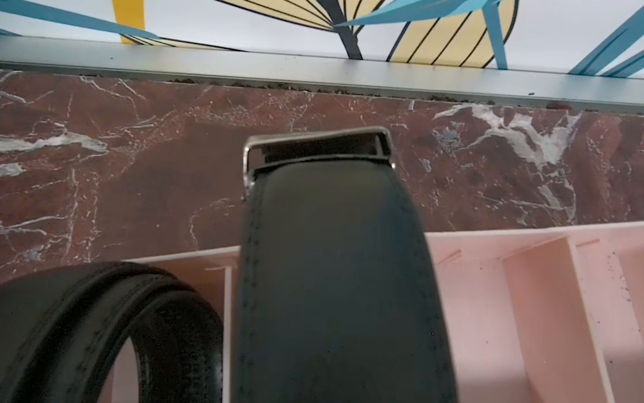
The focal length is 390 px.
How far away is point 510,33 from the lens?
0.250m

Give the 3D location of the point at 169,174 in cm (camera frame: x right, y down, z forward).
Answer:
(-9.1, -1.6, 24.1)

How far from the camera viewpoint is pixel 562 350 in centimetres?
17.0

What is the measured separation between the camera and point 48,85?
257 millimetres

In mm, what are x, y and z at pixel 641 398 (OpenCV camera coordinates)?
(173, 99, 202)

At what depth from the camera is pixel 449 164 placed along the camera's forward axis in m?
0.242

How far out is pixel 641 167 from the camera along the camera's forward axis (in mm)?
240

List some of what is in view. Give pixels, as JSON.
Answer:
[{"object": "silver-grey rectangular buckle", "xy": [315, 149]}]

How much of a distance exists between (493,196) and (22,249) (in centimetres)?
27.6

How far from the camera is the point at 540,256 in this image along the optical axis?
181 millimetres

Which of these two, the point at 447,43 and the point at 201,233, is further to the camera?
the point at 447,43

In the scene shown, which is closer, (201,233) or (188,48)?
(201,233)

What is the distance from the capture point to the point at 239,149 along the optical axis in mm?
245

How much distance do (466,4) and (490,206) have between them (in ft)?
0.391

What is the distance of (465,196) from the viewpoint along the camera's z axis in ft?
0.775

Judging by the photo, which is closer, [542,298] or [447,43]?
[542,298]

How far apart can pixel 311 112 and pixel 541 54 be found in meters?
0.174

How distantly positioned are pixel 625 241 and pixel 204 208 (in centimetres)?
23.2
